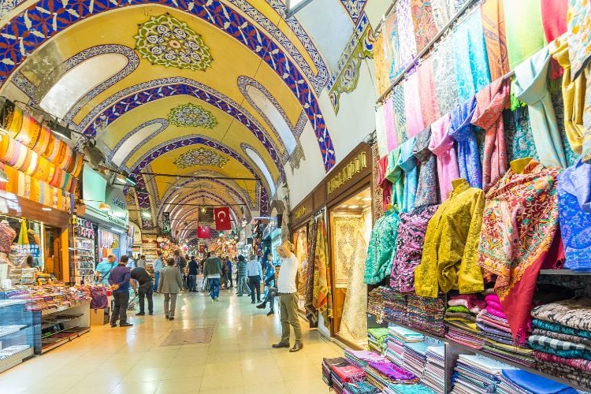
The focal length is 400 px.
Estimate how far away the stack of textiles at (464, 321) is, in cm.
197.0
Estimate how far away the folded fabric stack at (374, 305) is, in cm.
294.1
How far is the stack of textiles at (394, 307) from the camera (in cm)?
264.3
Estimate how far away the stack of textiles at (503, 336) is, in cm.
171.4
